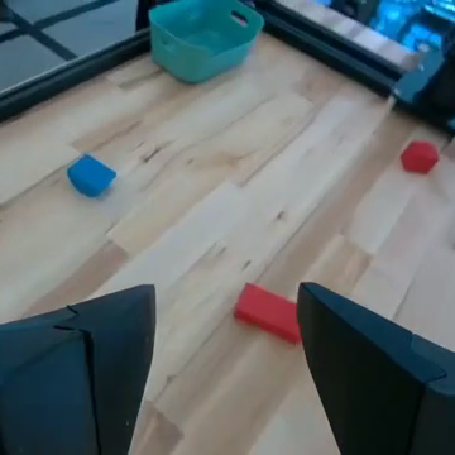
need width of the small blue cube at 91,176
(in meters)
0.044 meters
The red bar at 268,314 and the teal tray at 205,36: distance? (in meters)
0.458 meters
What is the true 3D distance from the small red cube at 418,157 to the small blue cube at 91,176? (in meters)
0.402 meters
As seen in the photo, which lies farther from the camera: the small blue cube at 91,176 or the small red cube at 418,157?
the small red cube
